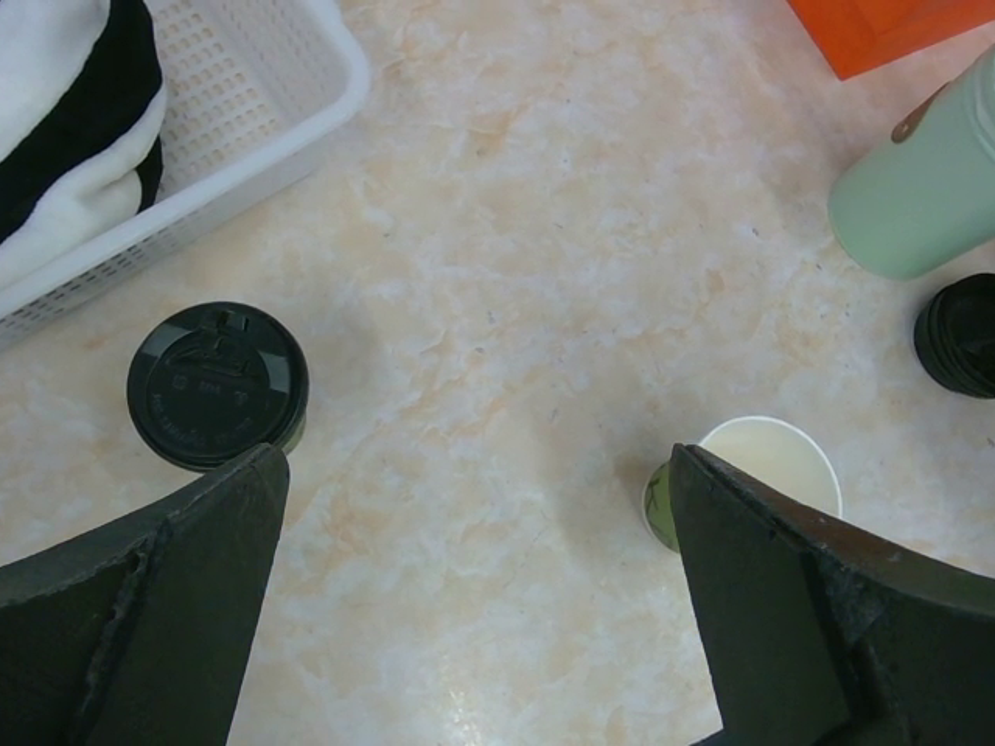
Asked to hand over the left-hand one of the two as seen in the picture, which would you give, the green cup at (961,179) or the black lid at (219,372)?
the black lid
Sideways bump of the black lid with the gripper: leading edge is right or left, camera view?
left
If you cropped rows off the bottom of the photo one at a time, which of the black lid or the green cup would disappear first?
the black lid
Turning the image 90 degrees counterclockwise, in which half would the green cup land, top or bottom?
top
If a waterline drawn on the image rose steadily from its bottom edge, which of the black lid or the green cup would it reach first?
the black lid
